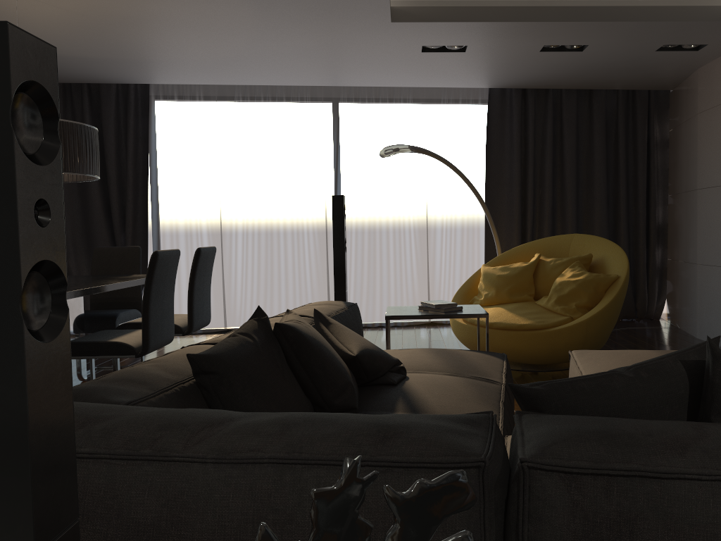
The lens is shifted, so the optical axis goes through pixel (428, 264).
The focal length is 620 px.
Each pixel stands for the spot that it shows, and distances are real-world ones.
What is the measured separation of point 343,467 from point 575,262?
454cm

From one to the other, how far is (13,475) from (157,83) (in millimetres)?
5992

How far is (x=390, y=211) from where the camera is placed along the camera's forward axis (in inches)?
266

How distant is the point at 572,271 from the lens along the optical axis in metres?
4.75

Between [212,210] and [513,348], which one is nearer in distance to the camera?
[513,348]

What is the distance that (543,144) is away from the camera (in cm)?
662

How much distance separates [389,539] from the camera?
0.55 m

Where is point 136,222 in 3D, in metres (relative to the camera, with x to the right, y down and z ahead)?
(-2.97, -0.42, 6.30)

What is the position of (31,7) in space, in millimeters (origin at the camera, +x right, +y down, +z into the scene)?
(-2514, -1626, 3922)

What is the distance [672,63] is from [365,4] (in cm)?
301

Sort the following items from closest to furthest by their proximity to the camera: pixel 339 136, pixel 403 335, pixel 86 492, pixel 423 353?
1. pixel 86 492
2. pixel 423 353
3. pixel 403 335
4. pixel 339 136

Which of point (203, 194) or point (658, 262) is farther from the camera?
point (658, 262)

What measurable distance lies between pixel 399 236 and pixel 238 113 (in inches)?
83.2

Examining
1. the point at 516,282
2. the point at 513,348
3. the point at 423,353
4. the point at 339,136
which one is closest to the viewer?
the point at 423,353

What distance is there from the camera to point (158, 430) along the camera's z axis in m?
1.13

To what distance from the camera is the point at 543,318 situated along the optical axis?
14.7 feet

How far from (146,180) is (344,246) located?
352 centimetres

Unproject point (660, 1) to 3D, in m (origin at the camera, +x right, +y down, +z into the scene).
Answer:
(1.68, -1.90, 4.50)

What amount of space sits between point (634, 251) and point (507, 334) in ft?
9.90

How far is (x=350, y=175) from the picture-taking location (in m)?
6.69

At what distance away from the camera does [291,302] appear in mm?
6661

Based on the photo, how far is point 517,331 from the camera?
14.6ft

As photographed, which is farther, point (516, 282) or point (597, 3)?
point (516, 282)
